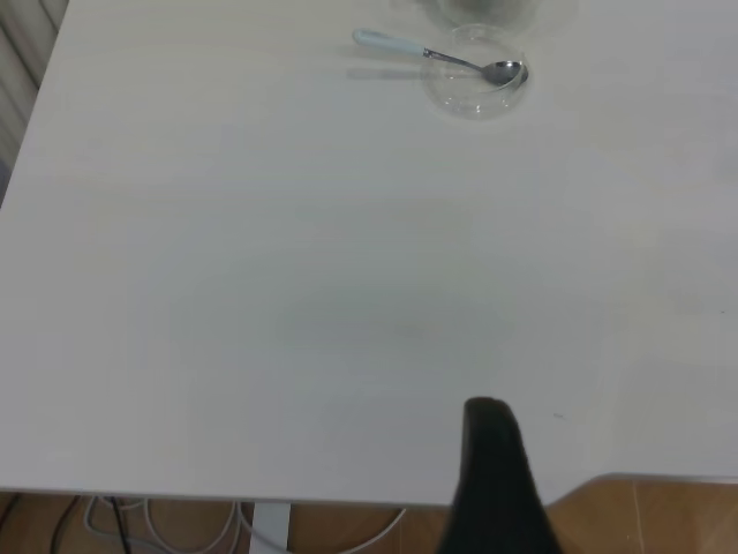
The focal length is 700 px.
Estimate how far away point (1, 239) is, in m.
0.532
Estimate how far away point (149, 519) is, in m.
1.291
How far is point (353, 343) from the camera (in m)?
0.496
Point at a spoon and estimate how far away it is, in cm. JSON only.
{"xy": [498, 74], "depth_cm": 59.7}
